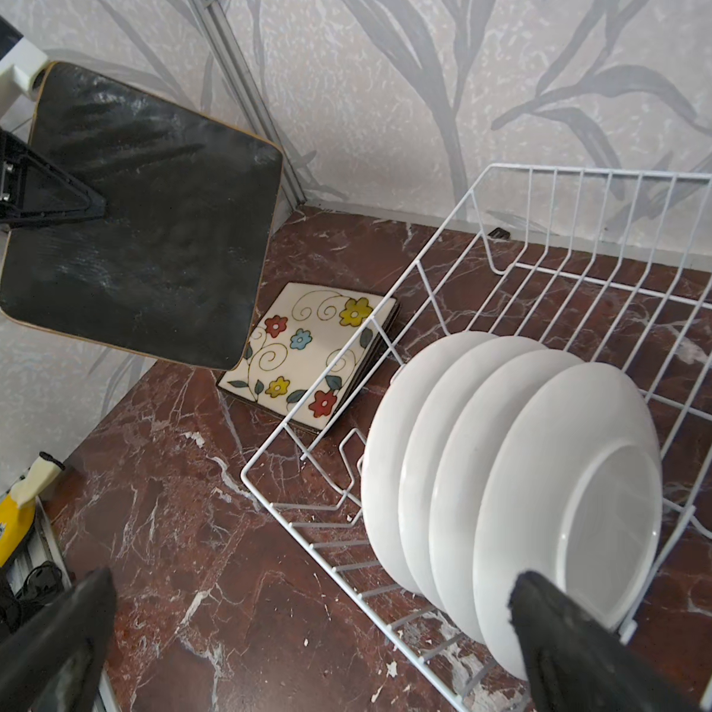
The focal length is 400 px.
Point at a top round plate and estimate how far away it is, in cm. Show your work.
Position in the image: (489, 413)
Endpoints: (442, 600), (532, 352)
Apparent size = √((532 − 442)² + (600 − 352)²) = 264 px
Actual size ≈ 16.0 cm
Depth = focal length × actual size / apparent size = 400 × 16.0 / 264 = 24.2 cm
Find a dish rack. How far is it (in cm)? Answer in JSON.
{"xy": [663, 273], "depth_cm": 44.4}
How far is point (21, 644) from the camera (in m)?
0.07
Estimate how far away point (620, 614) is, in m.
0.26
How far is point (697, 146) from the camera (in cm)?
39.2
